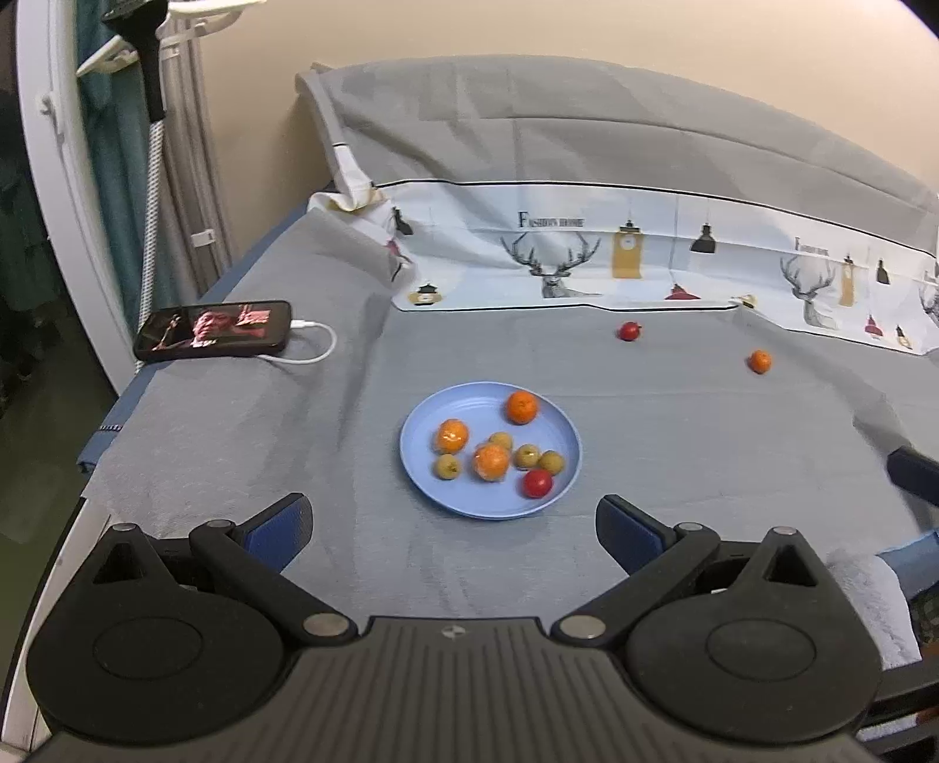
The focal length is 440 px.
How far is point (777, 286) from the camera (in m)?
0.746
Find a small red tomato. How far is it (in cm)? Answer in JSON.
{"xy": [536, 483], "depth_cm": 43.0}
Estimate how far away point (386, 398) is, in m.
0.544
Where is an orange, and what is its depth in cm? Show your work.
Pixel: (490, 459)
Edges: (473, 456), (508, 468)
Apparent size = √((508 − 473)² + (468 − 456)²) = 37 px
Actual size ≈ 3.7 cm
Depth = focal length × actual size / apparent size = 440 × 3.7 / 37 = 44.0 cm
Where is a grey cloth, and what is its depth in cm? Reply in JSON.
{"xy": [682, 433], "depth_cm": 50.8}
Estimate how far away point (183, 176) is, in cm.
67.5
